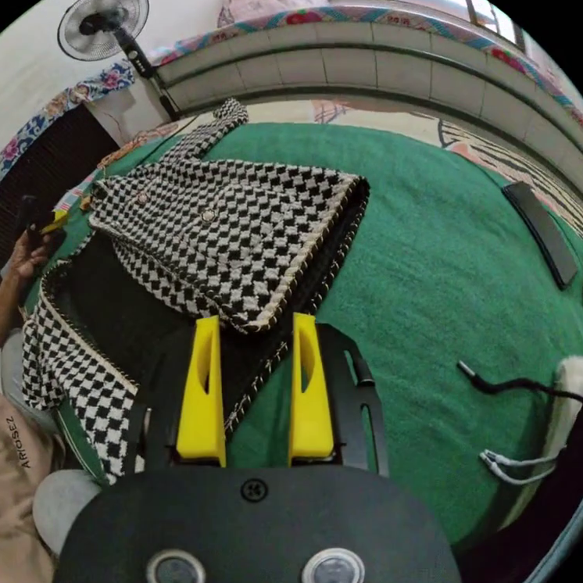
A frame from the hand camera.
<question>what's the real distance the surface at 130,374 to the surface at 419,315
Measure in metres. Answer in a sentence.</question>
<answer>The actual distance between the surface at 130,374 and the surface at 419,315 is close to 0.367 m.</answer>
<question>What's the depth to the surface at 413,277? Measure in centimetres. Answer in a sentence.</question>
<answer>From where the picture was taken, the surface at 413,277 is about 23.9 cm away.</answer>
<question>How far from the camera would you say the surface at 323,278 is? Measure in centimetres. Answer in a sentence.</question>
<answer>From the viewpoint of this photo, the surface at 323,278 is 23.3 cm away.</answer>
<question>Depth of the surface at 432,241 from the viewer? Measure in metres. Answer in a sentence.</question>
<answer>In camera coordinates, the surface at 432,241 has a depth of 0.256 m.</answer>
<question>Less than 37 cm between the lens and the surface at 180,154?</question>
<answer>no</answer>
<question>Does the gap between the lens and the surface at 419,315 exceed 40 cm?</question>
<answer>no</answer>
